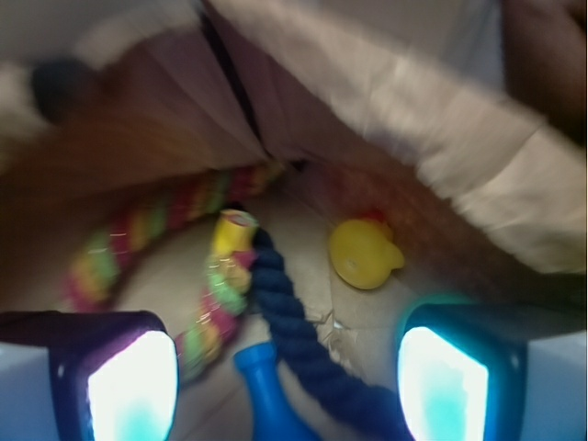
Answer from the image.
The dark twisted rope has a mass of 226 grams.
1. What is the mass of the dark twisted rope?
The dark twisted rope has a mass of 226 grams.
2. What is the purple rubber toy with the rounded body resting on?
The rounded rubber toy is yellow, not purple, and it rests on the brown papery bottom of the container.
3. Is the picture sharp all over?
No, much of it is blurry, especially around the edges.
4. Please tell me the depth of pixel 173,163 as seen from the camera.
11.0 centimetres.
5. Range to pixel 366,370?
12.6 centimetres.
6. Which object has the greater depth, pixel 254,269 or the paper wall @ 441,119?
Pixel 254,269.
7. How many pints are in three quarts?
Six pints
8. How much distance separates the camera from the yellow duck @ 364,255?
13.0 centimetres.
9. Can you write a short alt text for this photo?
A gripper with glowing fingertips reaches toward ropes and small colorful toys inside a brown paper container.
